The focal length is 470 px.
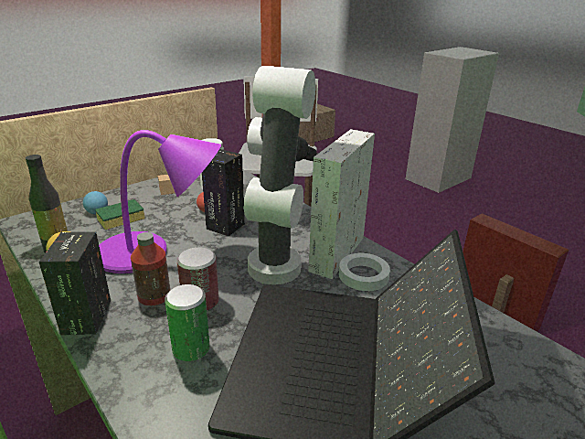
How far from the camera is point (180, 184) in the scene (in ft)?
3.051

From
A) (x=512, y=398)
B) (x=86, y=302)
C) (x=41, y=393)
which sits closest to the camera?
(x=512, y=398)

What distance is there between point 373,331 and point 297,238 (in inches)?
14.66

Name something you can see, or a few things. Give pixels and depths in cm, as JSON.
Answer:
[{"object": "sponge", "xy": [114, 215], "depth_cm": 119.2}, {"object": "laptop", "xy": [358, 358], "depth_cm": 80.6}, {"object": "can", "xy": [199, 273], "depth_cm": 87.0}, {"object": "ball", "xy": [94, 201], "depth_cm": 122.0}]

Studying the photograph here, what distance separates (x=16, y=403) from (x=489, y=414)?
1670 millimetres

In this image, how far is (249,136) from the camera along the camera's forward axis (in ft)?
3.618

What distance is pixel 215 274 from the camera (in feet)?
2.962

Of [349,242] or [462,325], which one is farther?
[349,242]

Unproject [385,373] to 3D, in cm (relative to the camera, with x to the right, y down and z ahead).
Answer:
(14.7, 24.5, 74.1)

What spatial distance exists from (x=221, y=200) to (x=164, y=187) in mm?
309

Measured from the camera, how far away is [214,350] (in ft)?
2.726

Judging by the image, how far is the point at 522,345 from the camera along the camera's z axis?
2.815 feet

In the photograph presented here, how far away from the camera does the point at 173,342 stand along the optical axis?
2.601 ft

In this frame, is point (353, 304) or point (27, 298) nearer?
point (353, 304)

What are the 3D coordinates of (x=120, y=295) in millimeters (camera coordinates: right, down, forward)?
(-355, 157, 959)

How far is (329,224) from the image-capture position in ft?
3.159

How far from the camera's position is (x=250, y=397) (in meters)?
0.730

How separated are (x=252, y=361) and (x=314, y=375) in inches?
4.28
